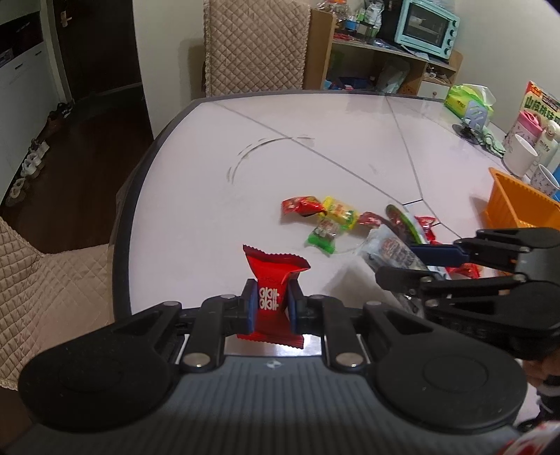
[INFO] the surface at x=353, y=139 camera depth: 42.1 centimetres
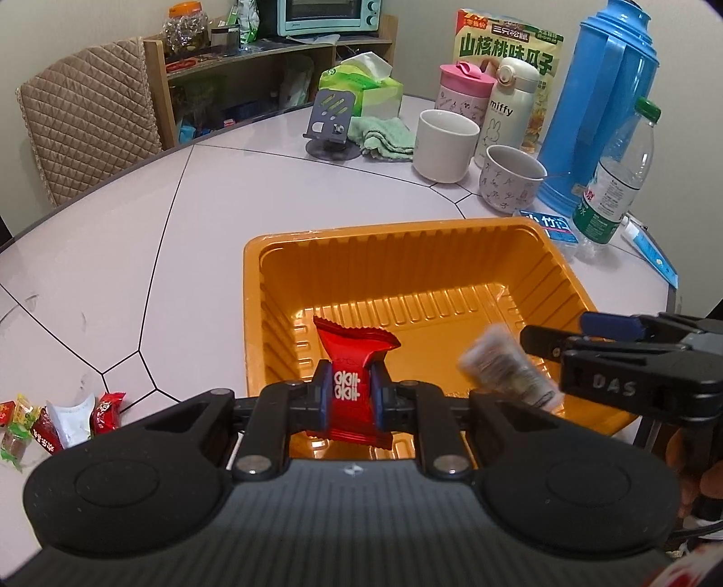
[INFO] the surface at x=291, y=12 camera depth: 84.6 centimetres
